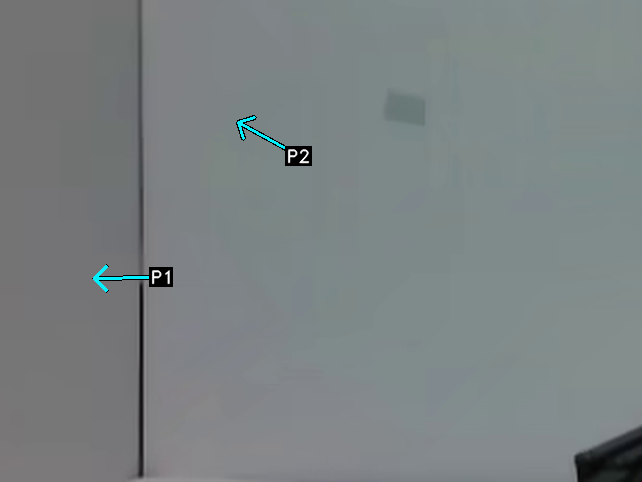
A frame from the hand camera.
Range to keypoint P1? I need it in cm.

89

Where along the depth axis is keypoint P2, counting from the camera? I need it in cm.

91

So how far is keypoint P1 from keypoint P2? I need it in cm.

15

